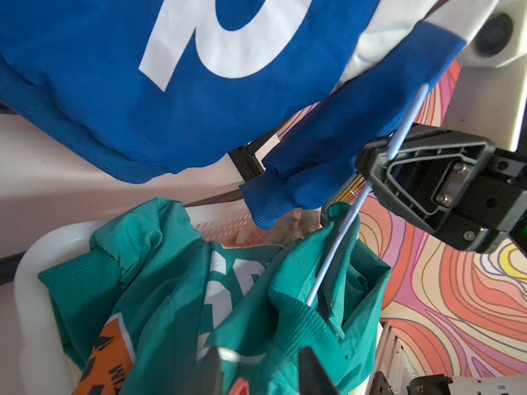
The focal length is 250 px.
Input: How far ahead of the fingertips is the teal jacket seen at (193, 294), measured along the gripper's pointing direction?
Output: roughly 2.4 in
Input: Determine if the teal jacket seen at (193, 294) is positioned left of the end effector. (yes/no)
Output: yes
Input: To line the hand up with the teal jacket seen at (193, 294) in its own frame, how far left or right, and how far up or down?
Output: 1.6 in to the left / 1.0 in down
